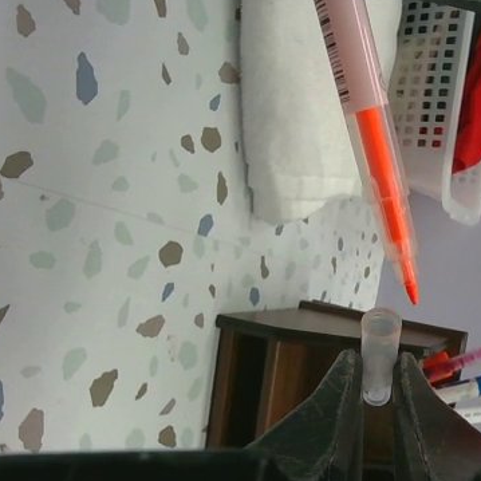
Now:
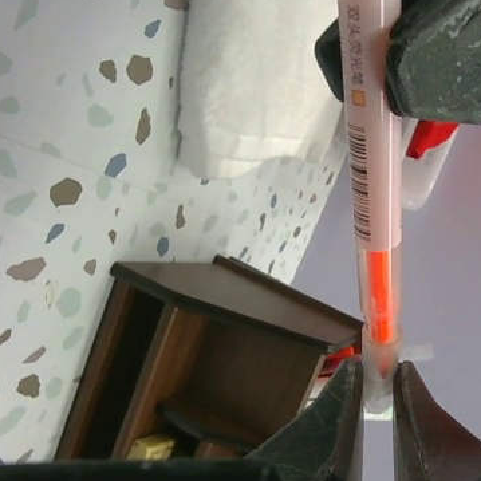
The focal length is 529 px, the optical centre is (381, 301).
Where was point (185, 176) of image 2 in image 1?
[262, 228]
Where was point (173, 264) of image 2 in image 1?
[266, 311]
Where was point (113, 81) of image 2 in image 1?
[192, 152]
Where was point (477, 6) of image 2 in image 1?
out of view
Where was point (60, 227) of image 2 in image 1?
[171, 285]
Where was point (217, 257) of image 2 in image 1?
[302, 302]
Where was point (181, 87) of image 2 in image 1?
[245, 148]
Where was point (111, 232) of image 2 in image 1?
[211, 286]
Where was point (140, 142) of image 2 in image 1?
[220, 202]
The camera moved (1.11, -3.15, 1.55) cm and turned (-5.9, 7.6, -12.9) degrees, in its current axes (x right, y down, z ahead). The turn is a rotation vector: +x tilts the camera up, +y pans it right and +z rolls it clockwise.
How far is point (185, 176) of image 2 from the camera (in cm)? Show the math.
Match in image 1: (262, 228)
Lens distortion: small
Without the rotation = (262, 228) rotated by (5.9, -7.6, 12.9) degrees = (210, 133)
Disparity in y = 133 - 176 = -43 px
Pixels from centre = 133 - 301 = -168 px
Depth = (focal length * move down - pixels from centre * move ahead) / disparity = (529 * (-3.15) - (-168) * 1.55) / (-43) = (-1666.35 - (-260.4)) / (-43) = -1405.95 / (-43) = 32.7 cm
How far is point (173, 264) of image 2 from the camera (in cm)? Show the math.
Match in image 1: (266, 311)
Lens distortion: small
Without the rotation = (266, 311) rotated by (5.9, -7.6, 12.9) degrees = (196, 221)
Disparity in y = 221 - 264 = -43 px
Pixels from centre = 221 - 301 = -80 px
Depth = (focal length * move down - pixels from centre * move ahead) / disparity = (529 * (-3.15) - (-80) * 1.55) / (-43) = (-1666.35 - (-124)) / (-43) = -1542.35 / (-43) = 35.9 cm
